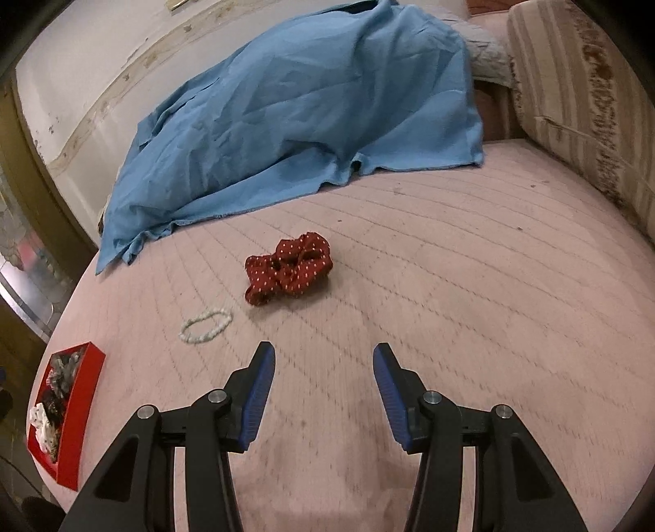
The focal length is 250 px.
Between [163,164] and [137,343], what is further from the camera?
[163,164]

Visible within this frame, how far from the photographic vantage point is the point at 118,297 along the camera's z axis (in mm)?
381

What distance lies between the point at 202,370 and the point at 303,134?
382 millimetres

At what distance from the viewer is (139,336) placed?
278 mm

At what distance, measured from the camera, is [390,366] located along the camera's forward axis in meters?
0.097

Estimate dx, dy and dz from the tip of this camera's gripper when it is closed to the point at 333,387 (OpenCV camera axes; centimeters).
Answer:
(0.6, 3.9, 4.1)

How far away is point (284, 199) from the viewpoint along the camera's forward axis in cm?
40.2

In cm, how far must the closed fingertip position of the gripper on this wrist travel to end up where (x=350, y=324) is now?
7.6

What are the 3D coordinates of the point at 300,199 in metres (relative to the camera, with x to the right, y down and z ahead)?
(-0.036, -0.133, 0.384)

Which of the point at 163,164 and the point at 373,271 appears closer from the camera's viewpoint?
the point at 373,271

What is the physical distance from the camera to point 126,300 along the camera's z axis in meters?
0.360

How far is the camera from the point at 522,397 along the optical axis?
11.3 cm

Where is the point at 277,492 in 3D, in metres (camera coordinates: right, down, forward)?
(-0.031, 0.140, 0.122)

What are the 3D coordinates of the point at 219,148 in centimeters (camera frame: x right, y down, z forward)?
(-19.6, -25.4, 39.7)

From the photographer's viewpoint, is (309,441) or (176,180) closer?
(309,441)

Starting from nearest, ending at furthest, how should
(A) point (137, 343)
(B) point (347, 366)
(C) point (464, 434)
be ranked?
(C) point (464, 434), (B) point (347, 366), (A) point (137, 343)

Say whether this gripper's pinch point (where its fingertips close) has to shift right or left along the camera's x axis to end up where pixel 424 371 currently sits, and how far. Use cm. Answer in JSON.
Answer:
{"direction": "right", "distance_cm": 6.8}

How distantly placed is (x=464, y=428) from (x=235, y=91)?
0.523 metres

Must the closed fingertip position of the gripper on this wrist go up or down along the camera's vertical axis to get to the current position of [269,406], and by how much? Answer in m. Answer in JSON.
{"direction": "down", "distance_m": 0.058}

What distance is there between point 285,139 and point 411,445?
1.467 ft

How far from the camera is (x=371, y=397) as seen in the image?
0.156 meters

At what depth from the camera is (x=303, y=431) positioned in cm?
15.2

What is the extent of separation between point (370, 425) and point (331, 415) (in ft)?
0.093

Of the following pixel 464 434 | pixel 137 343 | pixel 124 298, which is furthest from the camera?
pixel 124 298

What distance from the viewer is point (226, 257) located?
0.333 meters

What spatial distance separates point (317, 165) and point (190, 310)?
0.316m

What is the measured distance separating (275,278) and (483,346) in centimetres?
18.4
